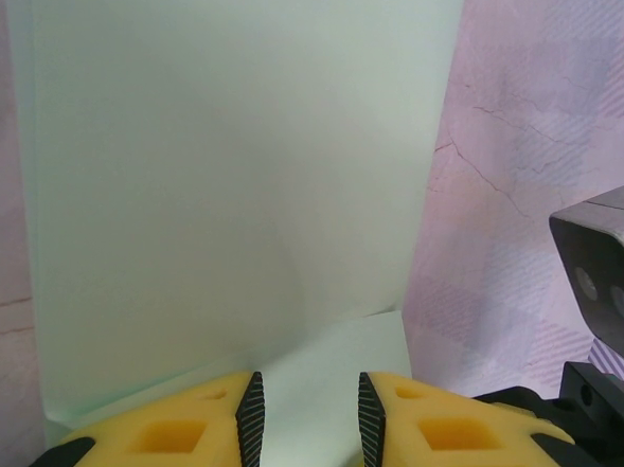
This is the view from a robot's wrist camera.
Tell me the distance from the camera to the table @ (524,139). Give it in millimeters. 171
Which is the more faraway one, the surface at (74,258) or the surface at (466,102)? surface at (466,102)
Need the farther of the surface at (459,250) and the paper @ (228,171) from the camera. surface at (459,250)
